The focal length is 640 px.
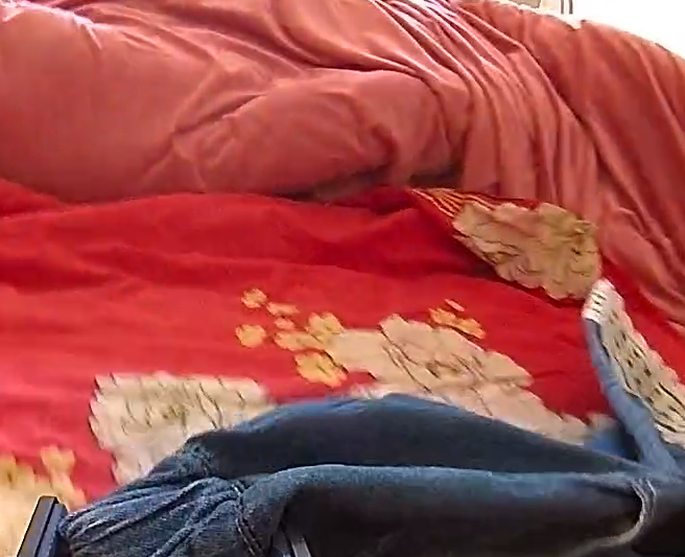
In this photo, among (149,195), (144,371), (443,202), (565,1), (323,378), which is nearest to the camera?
(144,371)

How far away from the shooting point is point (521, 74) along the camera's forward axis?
2.420ft

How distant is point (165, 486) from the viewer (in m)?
0.12

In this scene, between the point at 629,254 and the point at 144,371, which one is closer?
the point at 144,371

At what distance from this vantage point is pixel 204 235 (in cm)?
54.1

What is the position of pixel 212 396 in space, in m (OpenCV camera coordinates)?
(-0.074, 0.068, 0.362)

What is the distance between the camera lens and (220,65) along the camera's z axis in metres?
0.63

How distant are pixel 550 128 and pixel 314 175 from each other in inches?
11.79

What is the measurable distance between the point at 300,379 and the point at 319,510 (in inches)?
11.55

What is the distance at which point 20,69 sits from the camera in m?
0.51

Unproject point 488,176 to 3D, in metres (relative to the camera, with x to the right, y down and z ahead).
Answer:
(0.163, -0.112, 0.691)

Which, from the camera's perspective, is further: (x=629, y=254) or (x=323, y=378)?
(x=629, y=254)

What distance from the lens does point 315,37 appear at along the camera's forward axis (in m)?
0.70

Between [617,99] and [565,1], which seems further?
[565,1]

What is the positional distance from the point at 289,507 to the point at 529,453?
78 millimetres

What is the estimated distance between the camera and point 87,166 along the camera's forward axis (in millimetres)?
540

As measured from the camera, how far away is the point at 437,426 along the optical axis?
148mm

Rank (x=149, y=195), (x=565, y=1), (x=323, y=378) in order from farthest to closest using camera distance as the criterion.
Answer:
(x=565, y=1) > (x=149, y=195) > (x=323, y=378)

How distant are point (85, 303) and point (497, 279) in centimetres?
39.9

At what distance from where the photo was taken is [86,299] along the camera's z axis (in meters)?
0.45

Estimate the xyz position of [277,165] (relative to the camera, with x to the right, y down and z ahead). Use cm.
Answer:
(-5.9, -10.8, 61.2)

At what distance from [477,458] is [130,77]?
0.52 meters

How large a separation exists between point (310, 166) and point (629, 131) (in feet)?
1.30
